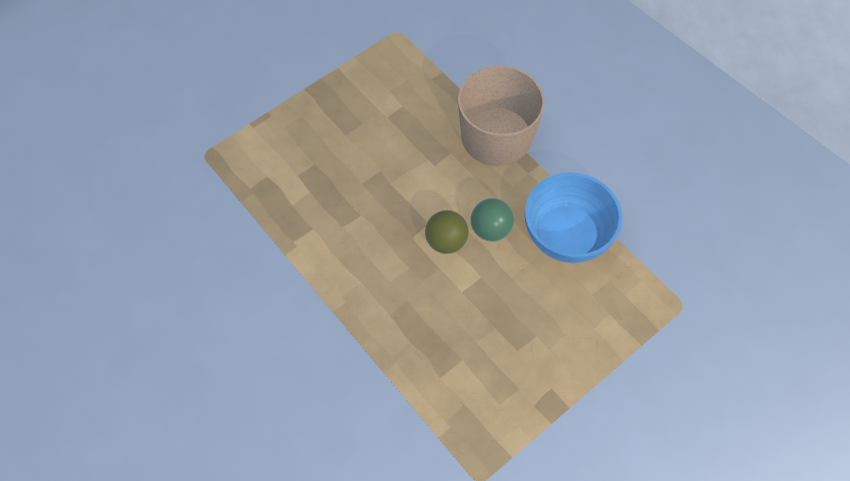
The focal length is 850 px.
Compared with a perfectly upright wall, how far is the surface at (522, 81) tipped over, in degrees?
4 degrees
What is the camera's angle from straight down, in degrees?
27 degrees
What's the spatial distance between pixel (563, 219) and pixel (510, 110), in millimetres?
143 millimetres
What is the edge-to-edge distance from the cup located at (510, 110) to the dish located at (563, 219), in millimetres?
46 millimetres
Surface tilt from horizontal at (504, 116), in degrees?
0 degrees
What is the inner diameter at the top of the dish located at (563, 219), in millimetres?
87 millimetres
